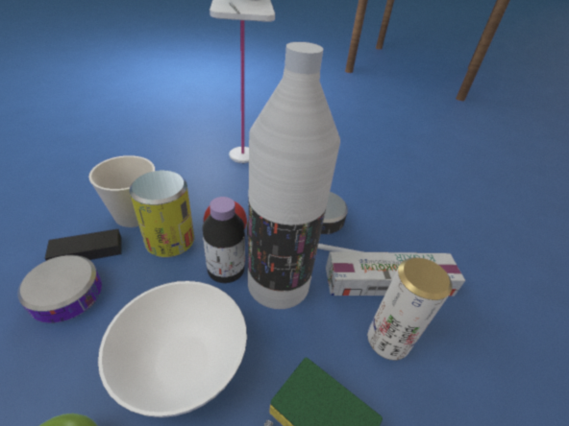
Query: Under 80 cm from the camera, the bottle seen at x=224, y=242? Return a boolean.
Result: true
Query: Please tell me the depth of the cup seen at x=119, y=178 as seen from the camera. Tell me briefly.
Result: Depth: 55 cm.
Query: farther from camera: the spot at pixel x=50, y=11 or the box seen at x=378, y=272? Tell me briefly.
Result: The farther one is the spot at pixel x=50, y=11.
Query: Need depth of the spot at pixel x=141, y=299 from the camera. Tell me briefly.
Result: The spot at pixel x=141, y=299 sits about 38 cm away.
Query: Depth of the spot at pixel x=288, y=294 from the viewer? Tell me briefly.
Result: Roughly 42 cm from the viewpoint.
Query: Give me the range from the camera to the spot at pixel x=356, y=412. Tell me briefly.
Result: I'd estimate 33 cm.
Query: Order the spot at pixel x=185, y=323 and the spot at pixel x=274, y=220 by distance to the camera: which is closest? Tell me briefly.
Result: It looks like the spot at pixel x=274, y=220 is nearer.
